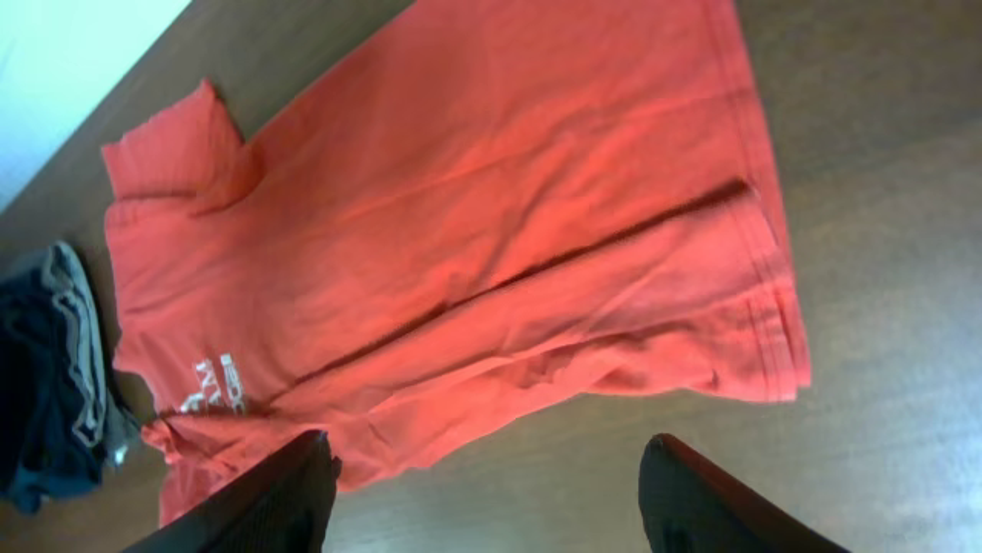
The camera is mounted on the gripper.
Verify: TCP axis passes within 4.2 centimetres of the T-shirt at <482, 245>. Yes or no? No
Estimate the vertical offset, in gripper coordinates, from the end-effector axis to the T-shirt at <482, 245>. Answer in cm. down 6.6
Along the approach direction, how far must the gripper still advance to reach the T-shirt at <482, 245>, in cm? 28.4
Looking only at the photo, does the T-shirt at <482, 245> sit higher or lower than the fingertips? Higher
